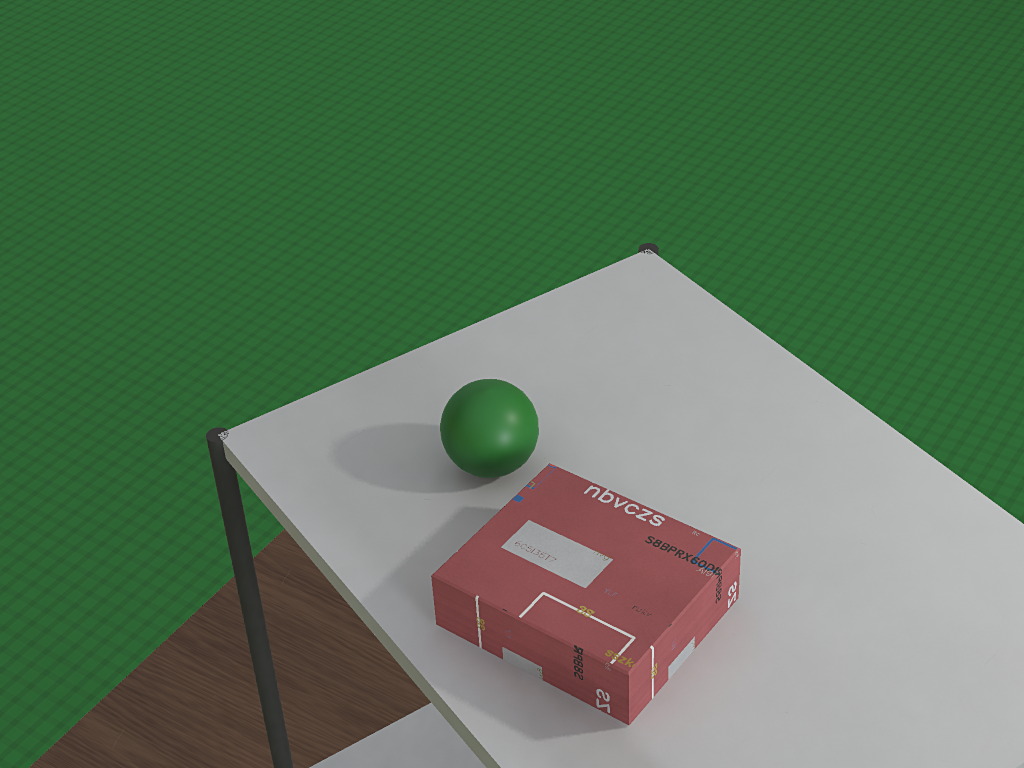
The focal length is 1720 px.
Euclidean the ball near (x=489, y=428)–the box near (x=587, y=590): 9.1 cm
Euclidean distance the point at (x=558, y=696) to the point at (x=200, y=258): 250.6 cm
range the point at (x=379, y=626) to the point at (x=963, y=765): 21.3 cm
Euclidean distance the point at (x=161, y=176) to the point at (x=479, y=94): 65.3 cm
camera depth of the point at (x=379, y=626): 63.9 cm
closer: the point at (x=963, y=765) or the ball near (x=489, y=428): the point at (x=963, y=765)
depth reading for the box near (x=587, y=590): 60.9 cm
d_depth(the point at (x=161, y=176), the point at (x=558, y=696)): 264.2 cm
